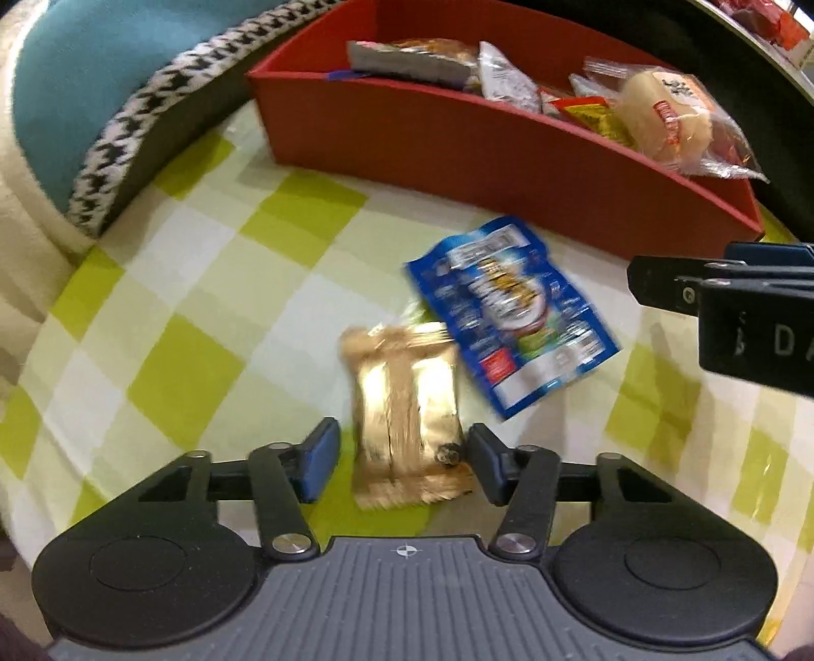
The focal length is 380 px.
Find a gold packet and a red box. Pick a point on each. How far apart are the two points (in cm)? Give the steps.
Gold packet: pixel (405, 407), depth ≈ 15.6 cm
Red box: pixel (456, 145), depth ≈ 16.2 cm
Difference in the image plane ≈ 12.3 cm
Depth difference = 16.2 − 15.6 = 0.6 cm
Total distance = √(difference in the image plane² + depth difference²) = √(12.3² + 0.6²) = 12.3 cm
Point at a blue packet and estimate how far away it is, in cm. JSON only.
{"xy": [527, 333], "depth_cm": 16.3}
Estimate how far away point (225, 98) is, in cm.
20.3
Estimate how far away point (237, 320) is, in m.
0.176
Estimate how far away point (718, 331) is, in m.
0.063
